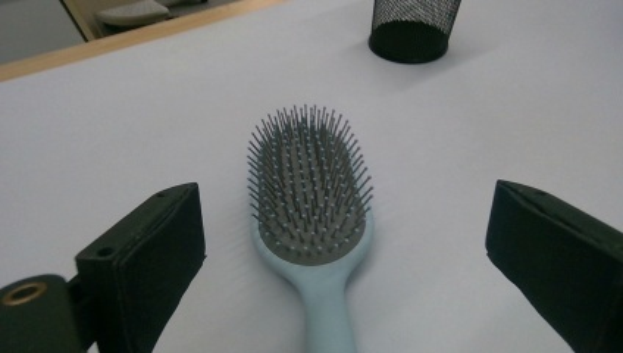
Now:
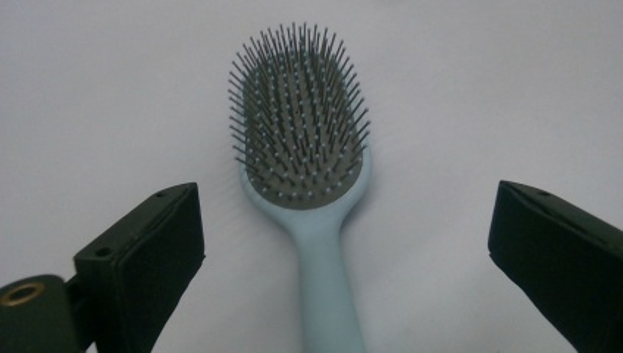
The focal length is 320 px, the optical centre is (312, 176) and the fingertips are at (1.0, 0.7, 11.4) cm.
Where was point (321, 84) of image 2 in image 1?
[329, 154]
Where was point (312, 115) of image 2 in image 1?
[321, 180]
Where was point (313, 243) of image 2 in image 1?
[319, 298]
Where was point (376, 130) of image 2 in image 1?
[377, 197]
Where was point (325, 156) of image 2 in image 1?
[332, 216]
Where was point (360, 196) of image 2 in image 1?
[364, 255]
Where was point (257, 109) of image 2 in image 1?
[274, 172]
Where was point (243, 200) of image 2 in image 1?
[252, 257]
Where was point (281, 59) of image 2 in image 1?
[294, 132]
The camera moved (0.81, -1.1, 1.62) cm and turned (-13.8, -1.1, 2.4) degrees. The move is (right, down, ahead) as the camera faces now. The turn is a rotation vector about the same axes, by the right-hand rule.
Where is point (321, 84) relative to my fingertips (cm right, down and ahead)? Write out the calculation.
Same point in image 1: (329, 154)
Lens distortion: small, but the point shifts too little to triangulate reliably
Estimated depth: about 17.9 cm
Right of the camera = (x - centre x) * depth / focal length = (321 - 312) * 17.9 / 320 = 0.5 cm
Down from the camera = (y - centre y) * depth / focal length = (84 - 176) * 17.9 / 320 = -5.1 cm
From the fingertips = (right, down, depth) - fingertips = (0.5, -5.1, 17.9) - (1.0, 0.7, 11.4) = (-0.5, -5.8, 6.5) cm
If I closed now, would that point be between the fingertips? no
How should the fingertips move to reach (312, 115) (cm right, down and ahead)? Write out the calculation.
Same point in image 1: (321, 180)
Lens distortion: small
Corrected for the turn = (321, 180) rotated by (13.8, 1.1, -2.4) degrees = (326, 101)
Shift in x = 326 - 312 = 14 px
Pixels from centre = 326 - 312 = 14 px
Depth = (focal length * move right - pixels from centre * move ahead) / shift = (320 * 0.81 - 14 * 1.62) / 14 = (259.2 - 22.68) / 14 = 236.52 / 14 = 16.9 cm
Right of the camera = (x - centre x) * depth / focal length = (312 - 312) * 16.9 / 320 = 0.0 cm
Down from the camera = (y - centre y) * depth / focal length = (115 - 176) * 16.9 / 320 = -3.2 cm
From the fingertips = (right, down, depth) - fingertips = (0.0, -3.2, 16.9) - (1.0, 0.7, 11.4) = (-1.0, -3.9, 5.5) cm
If I closed now, would that point be between the fingertips? no
